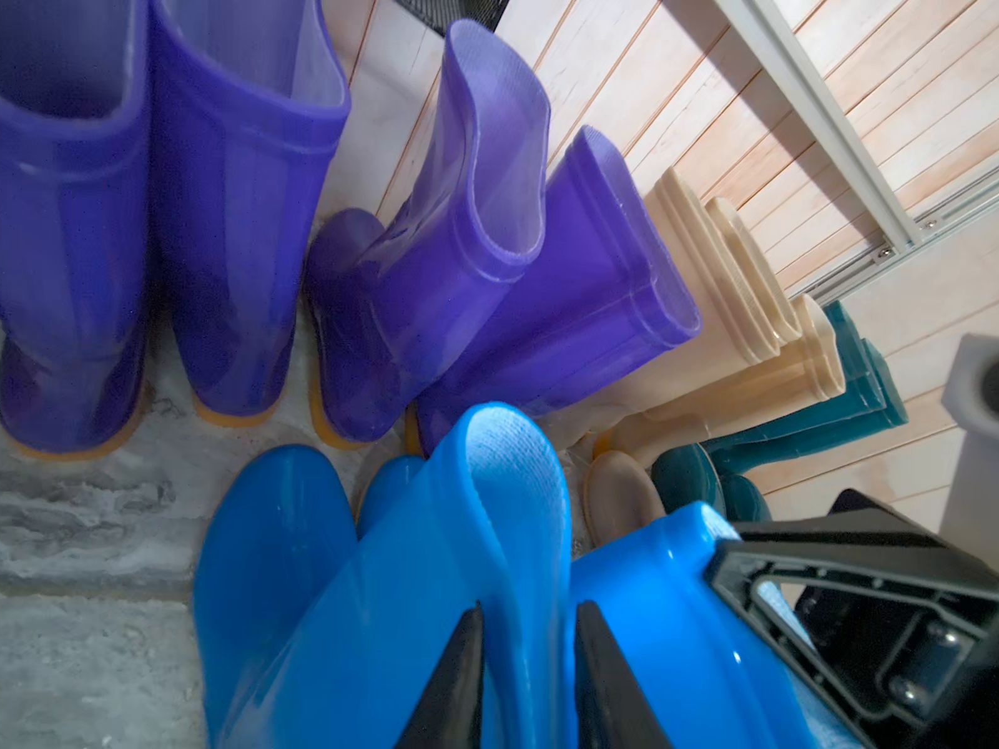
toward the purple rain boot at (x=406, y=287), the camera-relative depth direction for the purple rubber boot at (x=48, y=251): farther
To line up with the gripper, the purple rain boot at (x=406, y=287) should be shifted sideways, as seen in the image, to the right.
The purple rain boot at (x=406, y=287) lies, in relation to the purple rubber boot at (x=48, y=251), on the right side of it in the image.
